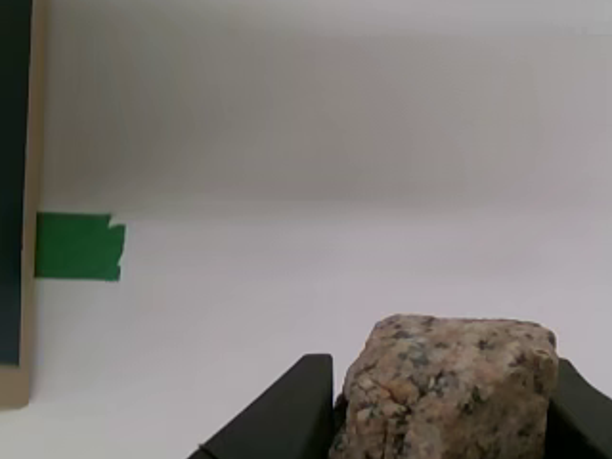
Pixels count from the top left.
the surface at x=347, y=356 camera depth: 11in
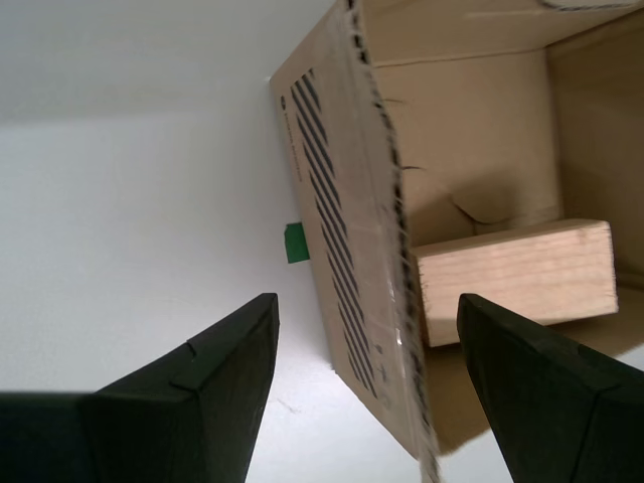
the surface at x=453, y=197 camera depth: 11in
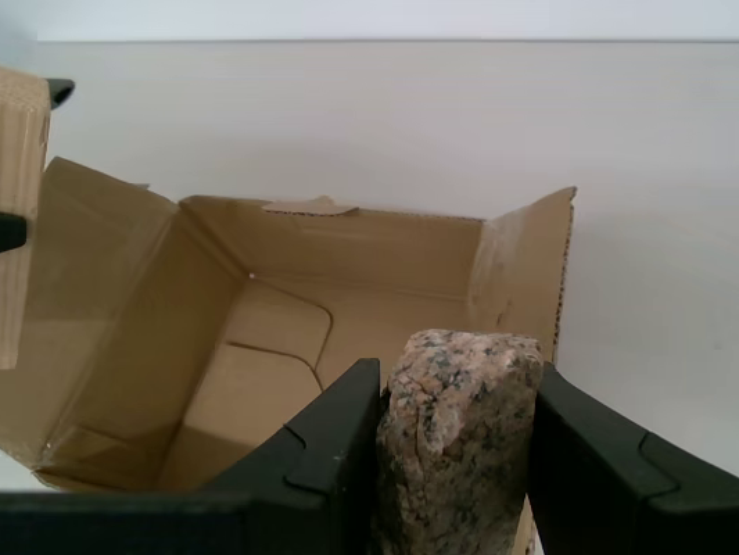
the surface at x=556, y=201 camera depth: 9in
